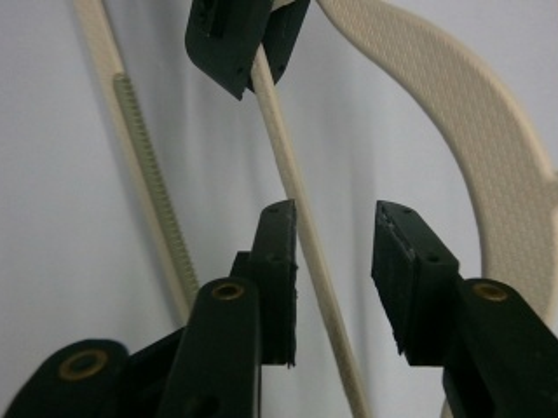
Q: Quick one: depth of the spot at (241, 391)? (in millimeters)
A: 47
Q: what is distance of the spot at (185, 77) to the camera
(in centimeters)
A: 16.3
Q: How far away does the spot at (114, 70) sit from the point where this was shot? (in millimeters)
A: 145
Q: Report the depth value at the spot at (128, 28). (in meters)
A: 0.154
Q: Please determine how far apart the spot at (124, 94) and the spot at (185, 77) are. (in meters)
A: 0.030
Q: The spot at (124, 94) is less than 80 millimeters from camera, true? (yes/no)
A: no
